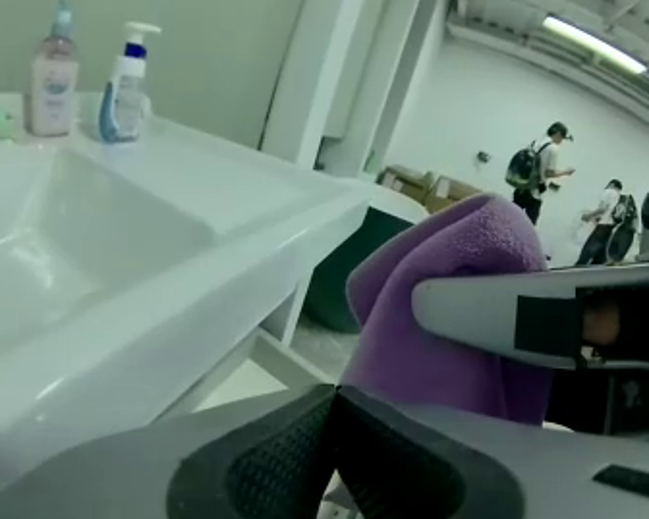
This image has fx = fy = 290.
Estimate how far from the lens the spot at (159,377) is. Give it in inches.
4.3
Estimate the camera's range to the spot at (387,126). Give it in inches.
102.7
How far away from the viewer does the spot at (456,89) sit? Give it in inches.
124.9
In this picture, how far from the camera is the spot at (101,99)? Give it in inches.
15.5
